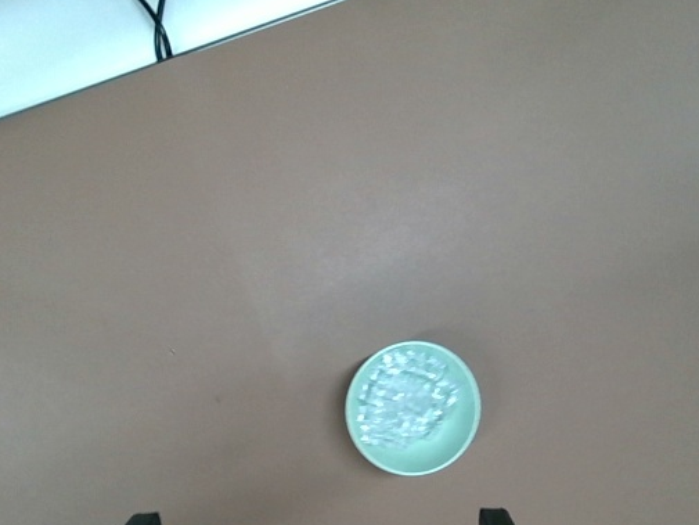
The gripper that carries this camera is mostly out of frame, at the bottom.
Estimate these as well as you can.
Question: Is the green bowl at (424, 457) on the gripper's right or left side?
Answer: right

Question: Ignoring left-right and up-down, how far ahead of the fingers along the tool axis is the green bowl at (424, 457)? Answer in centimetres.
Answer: 37.9

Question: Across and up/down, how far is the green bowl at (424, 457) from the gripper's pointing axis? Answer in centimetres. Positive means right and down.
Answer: 8.3, 12.3

